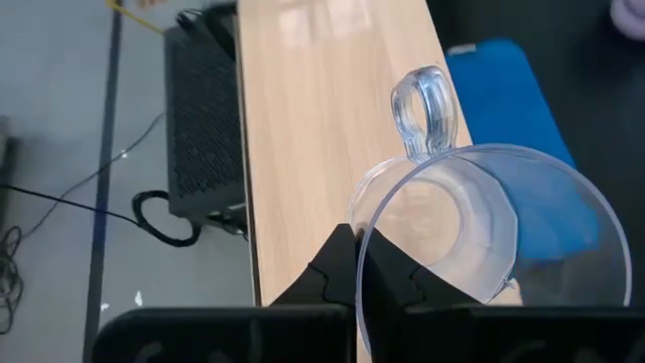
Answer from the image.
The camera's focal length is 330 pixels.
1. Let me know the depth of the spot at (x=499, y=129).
I'd say 0.41 m.
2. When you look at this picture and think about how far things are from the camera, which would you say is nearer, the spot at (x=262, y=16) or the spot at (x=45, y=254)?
That's the spot at (x=262, y=16).
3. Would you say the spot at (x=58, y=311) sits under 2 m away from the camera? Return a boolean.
True
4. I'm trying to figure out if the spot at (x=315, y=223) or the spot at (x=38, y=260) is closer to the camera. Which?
The spot at (x=315, y=223) is nearer.
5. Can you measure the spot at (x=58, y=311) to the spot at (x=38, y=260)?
The distance is about 0.29 m.
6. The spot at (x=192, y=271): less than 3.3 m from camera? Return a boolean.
True
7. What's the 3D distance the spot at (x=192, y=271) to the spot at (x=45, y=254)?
About 0.81 m apart.
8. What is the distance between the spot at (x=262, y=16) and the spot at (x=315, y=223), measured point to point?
About 0.24 m, straight-line.
